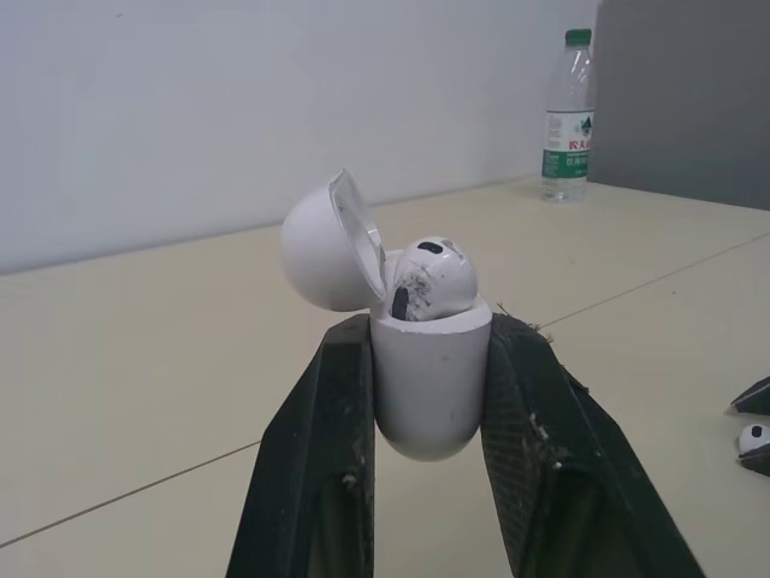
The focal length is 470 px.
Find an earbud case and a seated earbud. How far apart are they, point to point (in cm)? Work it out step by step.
Earbud case: at (428, 361), depth ≈ 7.5 cm
Seated earbud: at (434, 282), depth ≈ 7.6 cm
Gap in the image plane ≈ 1.3 cm
Depth gap = 7.6 - 7.5 = 0.1 cm
Straight-line distance = √(gap in the image plane² + depth gap²) = √(1.3² + 0.1²) = 1.3 cm
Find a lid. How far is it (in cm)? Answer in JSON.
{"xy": [579, 36], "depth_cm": 61.9}
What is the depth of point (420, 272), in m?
0.076
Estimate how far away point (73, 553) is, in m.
0.184
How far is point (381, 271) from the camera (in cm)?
7.8
